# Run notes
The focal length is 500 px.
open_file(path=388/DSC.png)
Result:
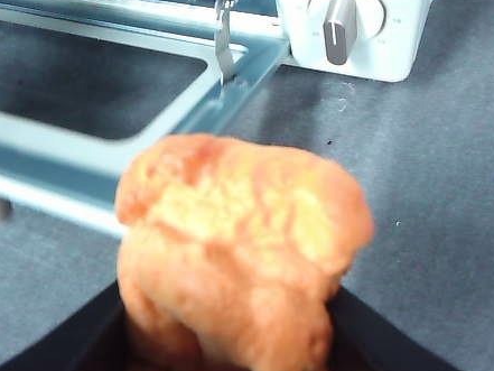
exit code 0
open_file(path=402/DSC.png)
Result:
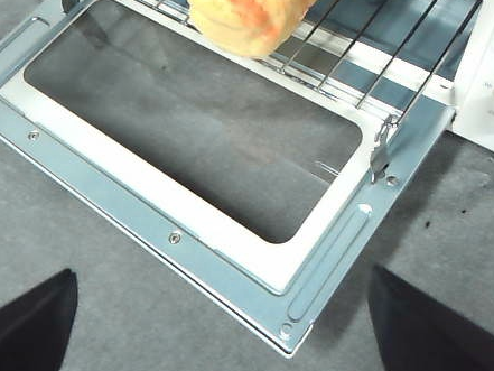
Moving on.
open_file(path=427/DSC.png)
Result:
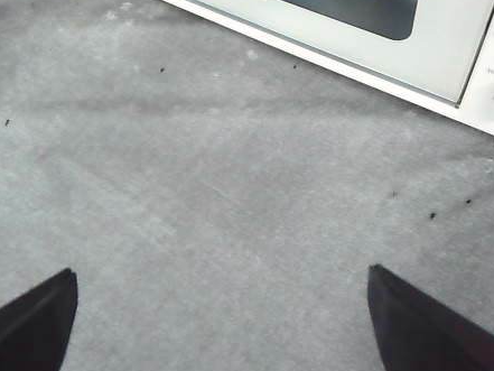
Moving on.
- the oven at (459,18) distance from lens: 23.2 centimeters
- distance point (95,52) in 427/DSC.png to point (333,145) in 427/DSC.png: 20.8 centimeters
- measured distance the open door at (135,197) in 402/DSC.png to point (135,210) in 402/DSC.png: 0.9 centimeters
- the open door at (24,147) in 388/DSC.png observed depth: 23.6 centimeters
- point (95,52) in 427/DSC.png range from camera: 39.9 centimeters
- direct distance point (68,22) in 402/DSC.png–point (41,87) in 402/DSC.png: 6.3 centimeters
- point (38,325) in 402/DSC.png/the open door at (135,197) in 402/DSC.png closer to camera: point (38,325) in 402/DSC.png
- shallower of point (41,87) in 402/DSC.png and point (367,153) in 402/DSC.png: point (367,153) in 402/DSC.png
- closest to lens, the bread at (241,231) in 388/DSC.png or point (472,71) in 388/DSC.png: the bread at (241,231) in 388/DSC.png
